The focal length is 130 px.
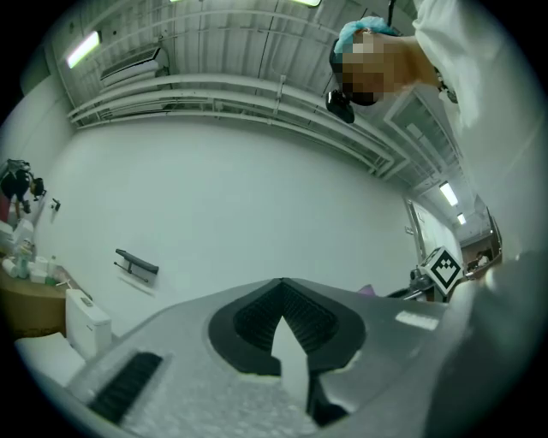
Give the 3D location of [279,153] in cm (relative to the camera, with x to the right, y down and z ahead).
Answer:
(1.0, -61.4, 123.1)

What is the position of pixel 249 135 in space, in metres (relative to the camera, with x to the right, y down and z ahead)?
(-0.313, -0.855, 1.257)

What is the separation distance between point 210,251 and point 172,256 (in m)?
0.240

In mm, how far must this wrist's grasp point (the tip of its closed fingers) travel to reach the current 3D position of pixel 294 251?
756

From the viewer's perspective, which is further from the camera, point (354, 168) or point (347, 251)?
point (354, 168)

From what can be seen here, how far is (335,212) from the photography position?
3.524ft

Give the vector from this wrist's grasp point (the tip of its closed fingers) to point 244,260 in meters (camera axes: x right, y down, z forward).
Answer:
(-0.211, 0.222, 0.623)

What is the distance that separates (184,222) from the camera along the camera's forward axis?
72.9 cm

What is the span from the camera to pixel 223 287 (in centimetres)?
63.6

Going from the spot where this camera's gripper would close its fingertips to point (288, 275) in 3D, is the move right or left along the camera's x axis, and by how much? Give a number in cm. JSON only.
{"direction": "right", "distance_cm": 5.1}

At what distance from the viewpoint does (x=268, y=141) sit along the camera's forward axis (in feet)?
4.201

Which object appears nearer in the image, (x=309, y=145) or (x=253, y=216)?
(x=253, y=216)

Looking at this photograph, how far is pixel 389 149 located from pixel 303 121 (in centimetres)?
117.4

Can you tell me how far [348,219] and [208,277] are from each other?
1.157 metres

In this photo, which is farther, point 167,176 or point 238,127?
point 238,127

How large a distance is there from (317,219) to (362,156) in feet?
3.825

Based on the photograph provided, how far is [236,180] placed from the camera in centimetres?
96.2

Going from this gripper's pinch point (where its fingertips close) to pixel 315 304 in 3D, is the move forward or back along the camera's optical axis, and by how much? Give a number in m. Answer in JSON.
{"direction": "back", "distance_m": 0.045}

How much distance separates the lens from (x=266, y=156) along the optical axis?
45.81 inches

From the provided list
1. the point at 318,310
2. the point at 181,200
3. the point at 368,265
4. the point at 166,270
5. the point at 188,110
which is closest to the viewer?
the point at 318,310

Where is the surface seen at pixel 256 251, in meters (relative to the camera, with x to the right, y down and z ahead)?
(-0.136, 0.232, 0.773)

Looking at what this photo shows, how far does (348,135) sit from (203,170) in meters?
1.514

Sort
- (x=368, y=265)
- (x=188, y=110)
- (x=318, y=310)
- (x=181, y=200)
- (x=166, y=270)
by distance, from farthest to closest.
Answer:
(x=188, y=110), (x=368, y=265), (x=181, y=200), (x=166, y=270), (x=318, y=310)

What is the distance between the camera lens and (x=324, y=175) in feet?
4.126

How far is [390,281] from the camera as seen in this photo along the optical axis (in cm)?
91.3

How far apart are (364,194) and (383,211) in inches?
12.89

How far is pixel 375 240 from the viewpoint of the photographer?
1065mm
